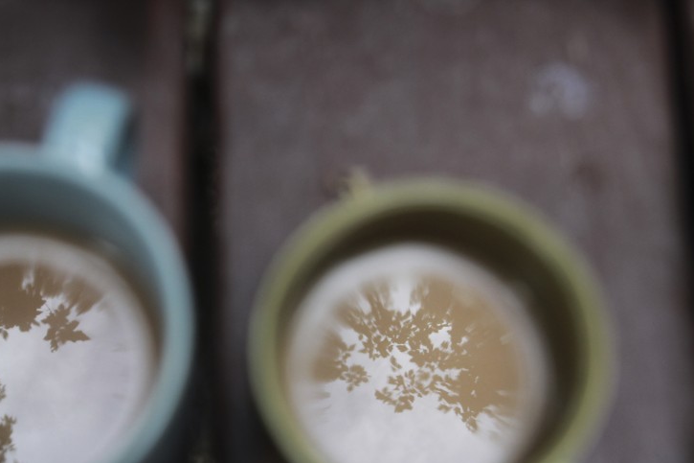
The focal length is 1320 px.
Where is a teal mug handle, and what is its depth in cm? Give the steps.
Location: (90, 128)
Edges: (78, 83), (102, 173)
Size in pixels = √((102 - 78)² + (173 - 83)²) = 93 px
Real size ≈ 2.4 cm
Depth = focal length × real size / size in pixels = 1320 × 2.4 / 93 = 34.1 cm
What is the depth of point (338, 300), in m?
0.357
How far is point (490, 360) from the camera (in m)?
0.360
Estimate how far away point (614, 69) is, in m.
0.395
